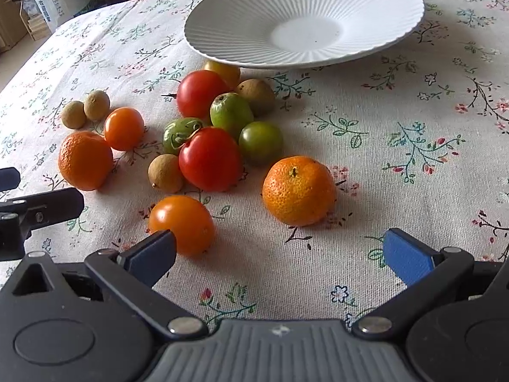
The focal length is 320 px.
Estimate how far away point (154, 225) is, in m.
0.16
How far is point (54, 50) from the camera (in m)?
0.40
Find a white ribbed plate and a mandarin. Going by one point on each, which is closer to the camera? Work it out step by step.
White ribbed plate: pixel (303, 11), depth ≈ 30.6 cm
Mandarin: pixel (298, 190), depth ≈ 15.3 cm
Comparison: 15.3 < 30.6
Closer: mandarin
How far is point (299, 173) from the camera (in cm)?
15.9
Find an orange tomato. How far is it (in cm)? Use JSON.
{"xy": [181, 224], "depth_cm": 15.3}
